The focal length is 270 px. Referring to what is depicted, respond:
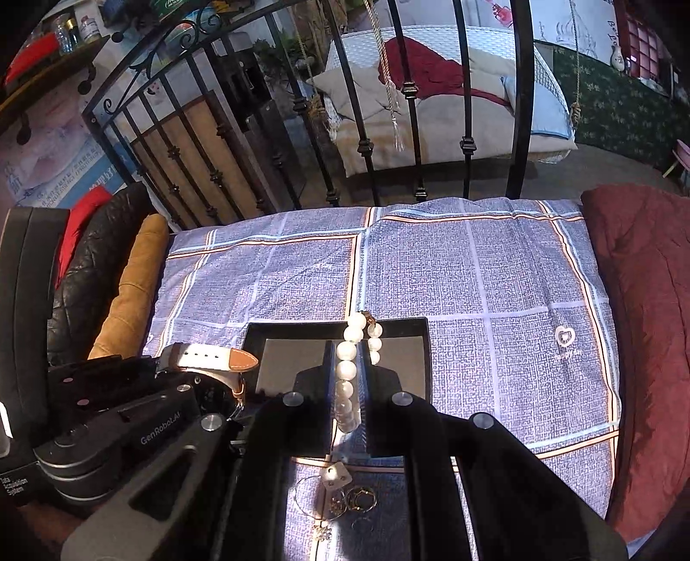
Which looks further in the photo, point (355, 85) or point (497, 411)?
point (355, 85)

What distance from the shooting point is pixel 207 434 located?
6.0 cm

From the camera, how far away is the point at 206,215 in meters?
0.84

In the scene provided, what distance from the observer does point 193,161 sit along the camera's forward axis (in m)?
0.65

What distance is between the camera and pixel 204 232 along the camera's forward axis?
1.638 feet

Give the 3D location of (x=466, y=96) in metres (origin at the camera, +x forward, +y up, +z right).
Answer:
(0.382, 0.353, 0.236)

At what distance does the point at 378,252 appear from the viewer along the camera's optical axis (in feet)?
1.19

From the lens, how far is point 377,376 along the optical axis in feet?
0.32

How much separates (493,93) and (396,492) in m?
1.45

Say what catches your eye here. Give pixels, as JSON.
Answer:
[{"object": "pearl bracelet", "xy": [352, 371]}]

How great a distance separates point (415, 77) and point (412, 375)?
1.36 meters

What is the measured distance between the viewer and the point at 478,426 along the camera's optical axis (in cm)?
6.4

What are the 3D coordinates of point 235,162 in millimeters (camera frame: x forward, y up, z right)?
(645, 326, -302)

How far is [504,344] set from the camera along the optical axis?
24.4cm

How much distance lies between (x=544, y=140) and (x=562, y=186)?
49.3cm

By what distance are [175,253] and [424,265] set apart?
0.49m

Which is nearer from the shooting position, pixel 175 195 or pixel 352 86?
pixel 352 86

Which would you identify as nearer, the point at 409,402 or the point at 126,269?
the point at 409,402
